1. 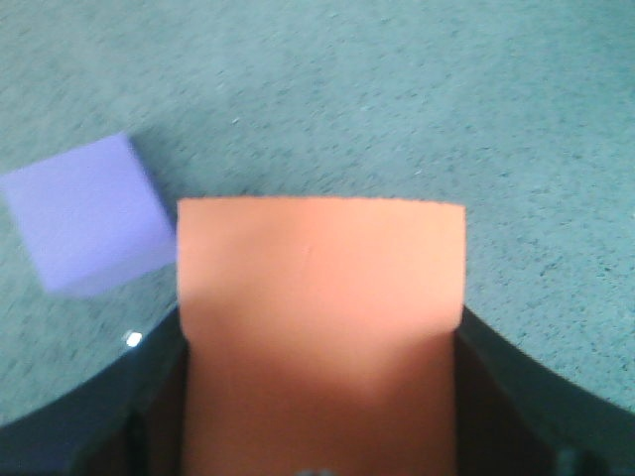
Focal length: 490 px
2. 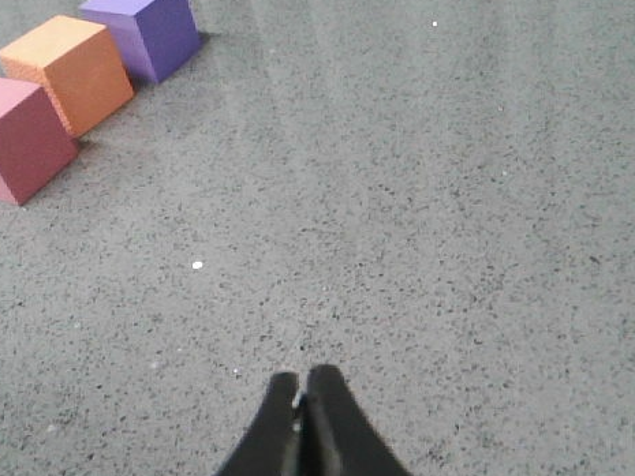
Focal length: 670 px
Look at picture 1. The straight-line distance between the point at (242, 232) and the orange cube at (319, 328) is 2.4 cm.
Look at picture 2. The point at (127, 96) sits 53.0 cm from the camera.
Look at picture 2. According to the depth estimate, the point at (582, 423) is 28.3 cm from the camera.
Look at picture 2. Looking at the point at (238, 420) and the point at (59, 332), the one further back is the point at (59, 332).
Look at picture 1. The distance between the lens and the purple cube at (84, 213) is 23.0 cm.
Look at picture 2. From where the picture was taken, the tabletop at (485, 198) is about 38.8 cm away.
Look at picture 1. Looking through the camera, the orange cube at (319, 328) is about 9.4 cm away.
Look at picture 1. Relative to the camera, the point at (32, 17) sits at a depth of 30.8 cm.
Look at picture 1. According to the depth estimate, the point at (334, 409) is 9.3 cm from the camera.
